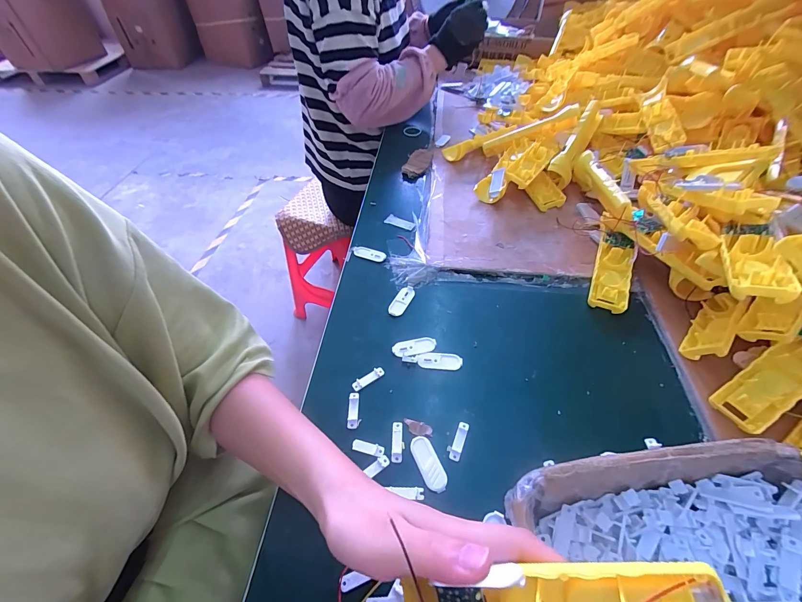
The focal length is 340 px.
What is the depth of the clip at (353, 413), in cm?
35.1
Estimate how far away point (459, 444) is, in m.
0.329
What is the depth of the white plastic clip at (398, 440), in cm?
33.0
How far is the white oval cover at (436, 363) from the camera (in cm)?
38.7
